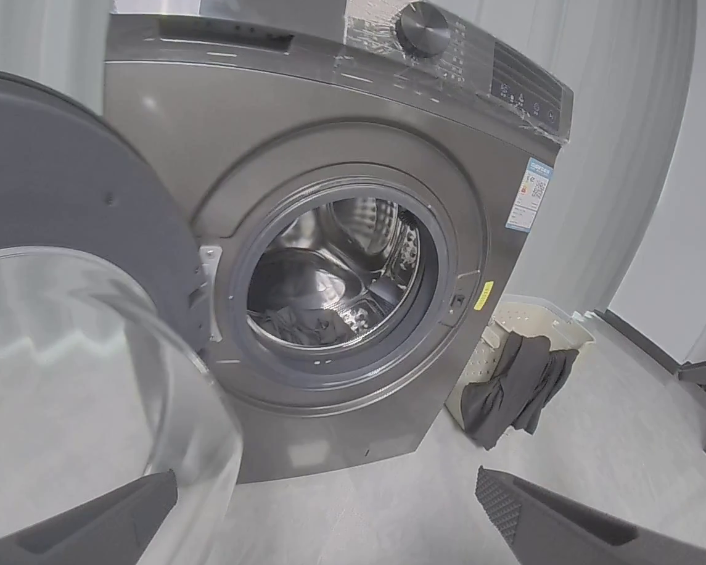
Tell me the distance between the camera and the spot at (404, 364).

56.9 centimeters

The spot at (90, 182) and the spot at (297, 467): distance?

64.9 centimeters

how far apart the spot at (312, 387) and the spot at (568, 229)

162.0 centimeters

Straight-line distance, the spot at (307, 28) to the spot at (404, 364)?

51.5 centimeters

